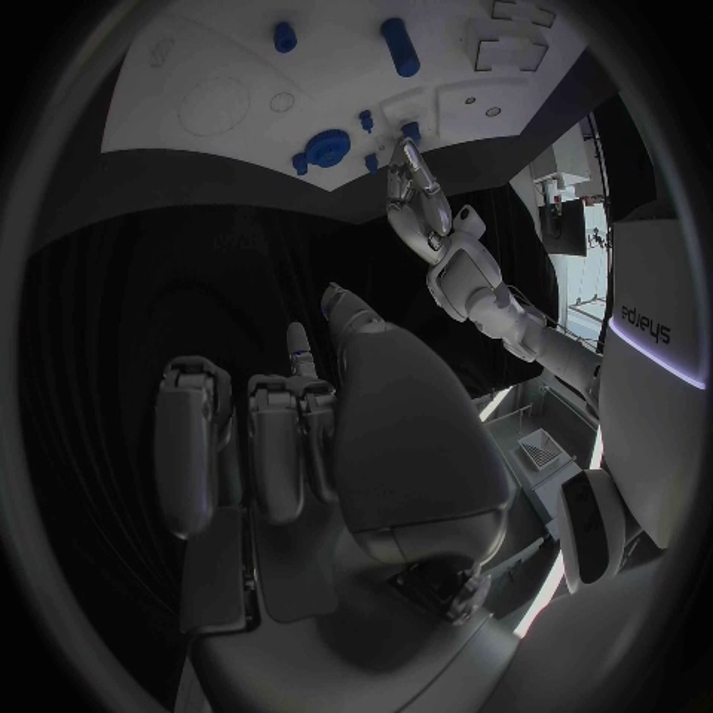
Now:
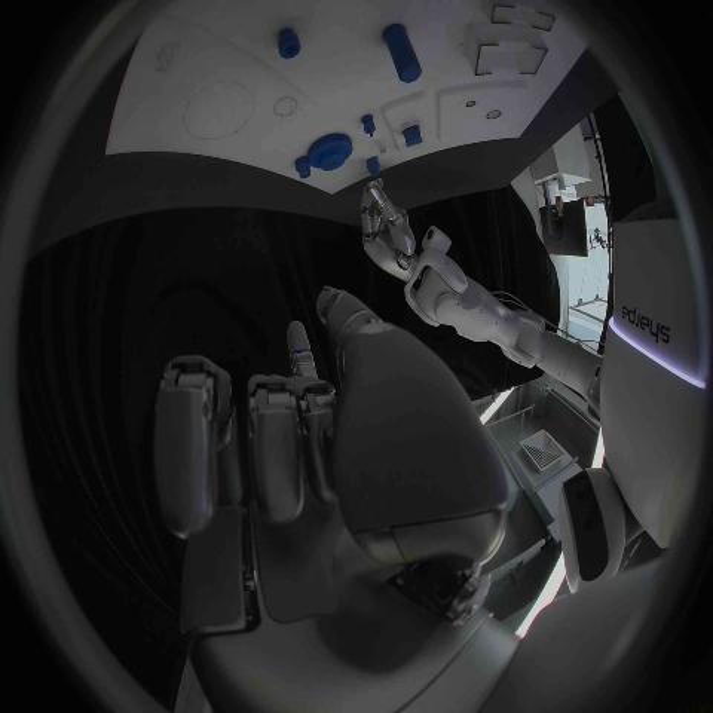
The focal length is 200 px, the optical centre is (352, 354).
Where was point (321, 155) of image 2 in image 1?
[318, 151]
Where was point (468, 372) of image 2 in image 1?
[467, 370]
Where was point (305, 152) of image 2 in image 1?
[302, 148]
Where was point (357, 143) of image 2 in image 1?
[355, 140]
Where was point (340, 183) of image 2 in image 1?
[338, 180]
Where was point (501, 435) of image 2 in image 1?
[499, 434]
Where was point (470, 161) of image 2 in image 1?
[469, 158]
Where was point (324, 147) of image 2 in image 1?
[321, 144]
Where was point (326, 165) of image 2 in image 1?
[323, 162]
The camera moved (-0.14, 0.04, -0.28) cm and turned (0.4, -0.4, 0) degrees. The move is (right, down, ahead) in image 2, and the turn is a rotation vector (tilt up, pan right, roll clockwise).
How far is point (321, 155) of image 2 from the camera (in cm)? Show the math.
Same point in image 1: (318, 151)
Lens distortion: too large to triangulate
Depth ≈ 20.7 cm
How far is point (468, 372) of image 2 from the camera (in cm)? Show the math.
Same point in image 1: (467, 370)
Lens distortion: too large to triangulate
Depth ≈ 117.4 cm
